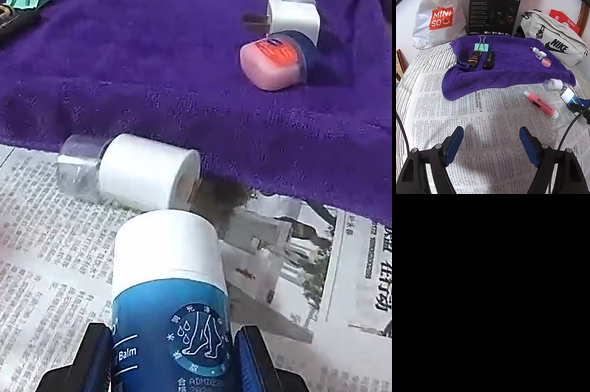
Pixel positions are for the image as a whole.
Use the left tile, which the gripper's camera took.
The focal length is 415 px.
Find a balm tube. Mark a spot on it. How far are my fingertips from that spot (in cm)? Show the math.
Where the fingertips would meet: at (178, 345), depth ≈ 12.9 cm
Balm tube: at (174, 332), depth ≈ 9.6 cm
Ahead = object depth - fingertip depth = 9.6 - 12.9 = -3.3 cm
Right of the fingertips ≈ -0.1 cm
Down from the fingertips ≈ -1.3 cm
Total distance = √(ahead² + right² + down²) = √((-3.3)² + (-0.1)² + (-1.3)²) = 3.5 cm
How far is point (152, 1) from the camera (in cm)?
27.1
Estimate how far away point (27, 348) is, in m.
0.139
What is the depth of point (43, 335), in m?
0.142
